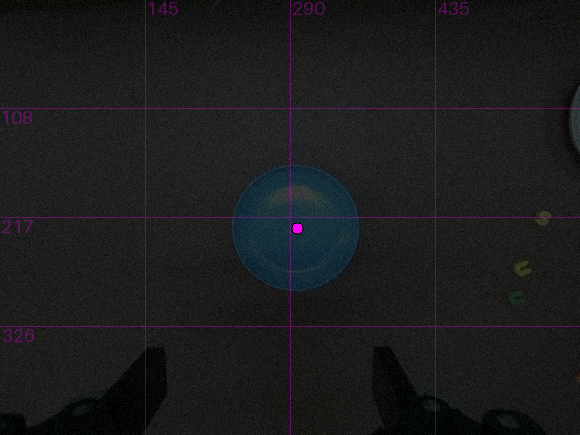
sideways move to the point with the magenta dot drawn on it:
16 mm right
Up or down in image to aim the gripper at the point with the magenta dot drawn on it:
Up
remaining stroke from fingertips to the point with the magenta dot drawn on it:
405 mm
